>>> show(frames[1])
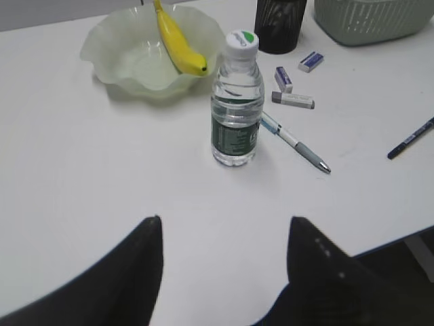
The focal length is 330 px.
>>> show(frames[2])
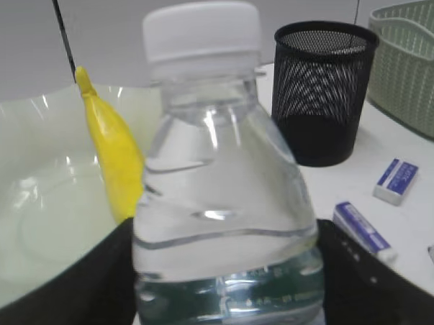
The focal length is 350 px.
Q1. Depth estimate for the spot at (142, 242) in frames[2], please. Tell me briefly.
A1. Depth: 8.5 cm.

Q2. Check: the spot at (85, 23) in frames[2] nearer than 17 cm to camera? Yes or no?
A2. no

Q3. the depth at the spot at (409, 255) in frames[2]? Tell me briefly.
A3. 23.6 cm, roughly.

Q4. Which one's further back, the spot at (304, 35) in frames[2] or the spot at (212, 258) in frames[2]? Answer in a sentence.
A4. The spot at (304, 35) in frames[2] is farther.

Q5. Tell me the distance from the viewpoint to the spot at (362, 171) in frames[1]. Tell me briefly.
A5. Around 42.3 cm.

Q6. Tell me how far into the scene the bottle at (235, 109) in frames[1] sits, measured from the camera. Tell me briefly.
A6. 34.2 cm from the camera.

